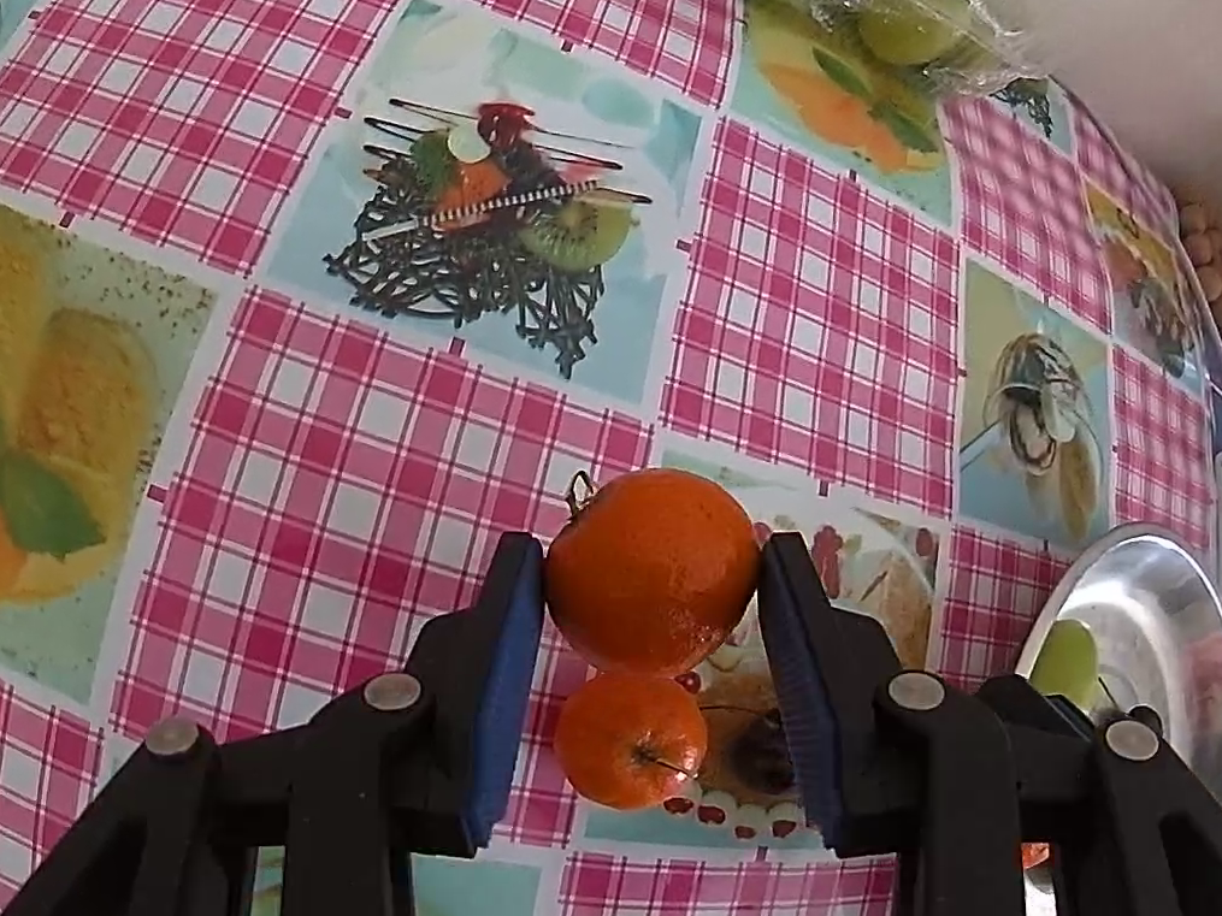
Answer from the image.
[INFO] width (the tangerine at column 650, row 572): 3.5 cm
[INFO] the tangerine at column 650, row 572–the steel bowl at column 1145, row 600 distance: 31.0 cm
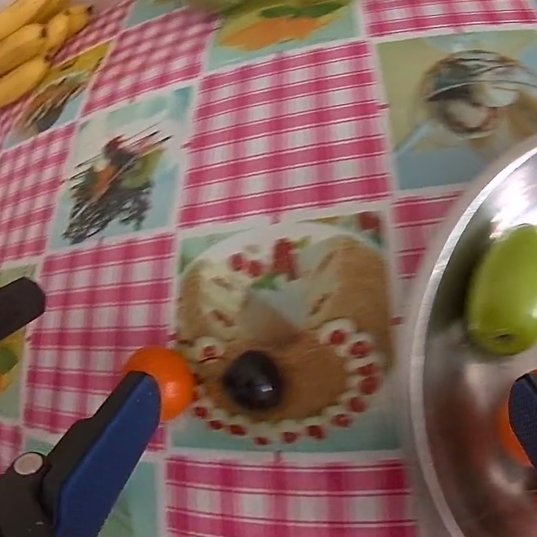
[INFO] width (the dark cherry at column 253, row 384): 2.8 cm
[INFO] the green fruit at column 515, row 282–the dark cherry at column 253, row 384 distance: 11.7 cm
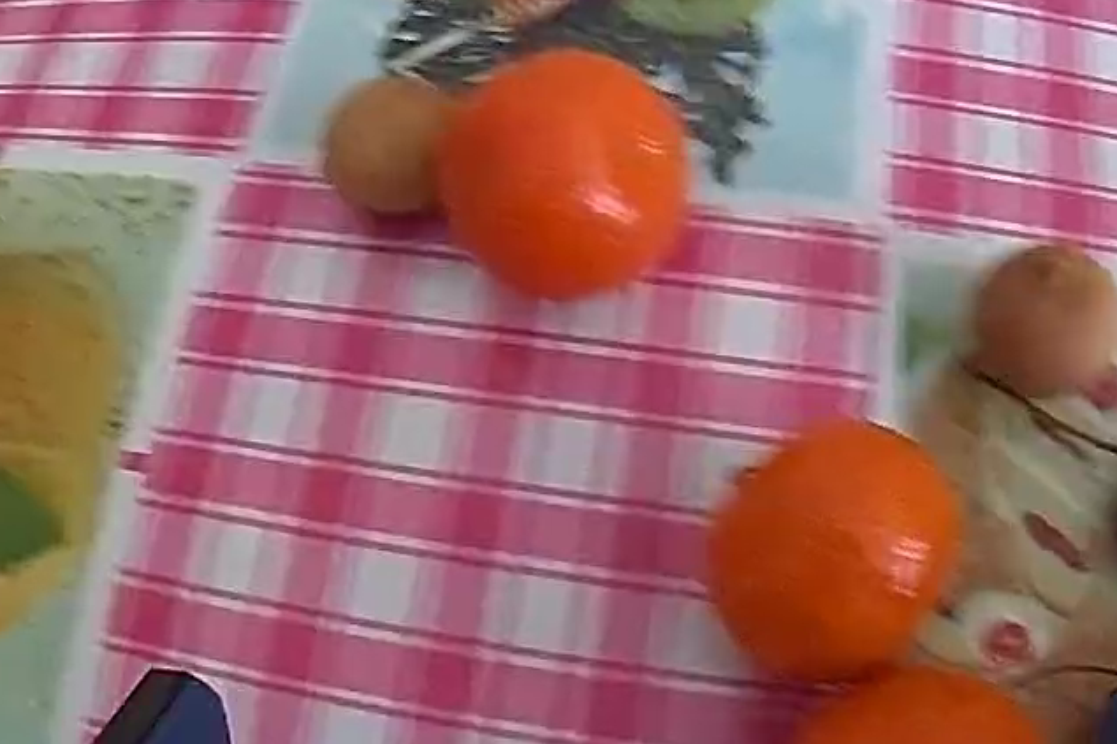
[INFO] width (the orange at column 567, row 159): 3.9 cm
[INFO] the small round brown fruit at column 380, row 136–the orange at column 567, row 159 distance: 3.9 cm
